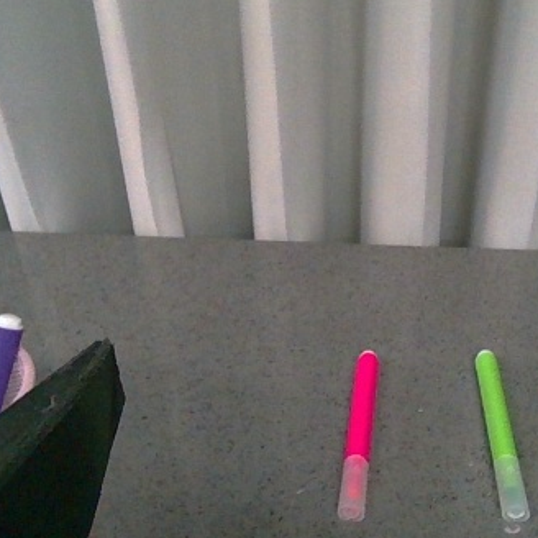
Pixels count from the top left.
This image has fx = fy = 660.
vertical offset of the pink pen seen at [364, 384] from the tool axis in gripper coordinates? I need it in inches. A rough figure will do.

Down 10 inches

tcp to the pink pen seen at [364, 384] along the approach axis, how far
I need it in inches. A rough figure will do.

10 inches

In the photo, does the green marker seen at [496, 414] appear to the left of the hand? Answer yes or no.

No

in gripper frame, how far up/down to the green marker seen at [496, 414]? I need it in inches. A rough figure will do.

Down 10 inches

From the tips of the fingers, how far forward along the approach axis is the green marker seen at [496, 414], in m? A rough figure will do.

0.23 metres

